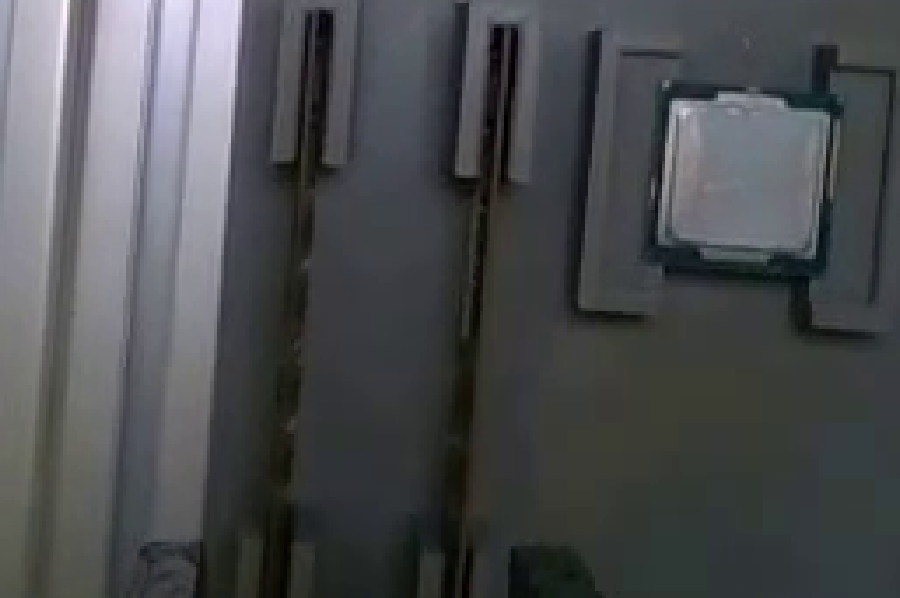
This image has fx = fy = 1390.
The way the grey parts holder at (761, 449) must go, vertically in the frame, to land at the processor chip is up.
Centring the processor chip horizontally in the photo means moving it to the left.
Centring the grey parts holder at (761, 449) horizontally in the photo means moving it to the left.
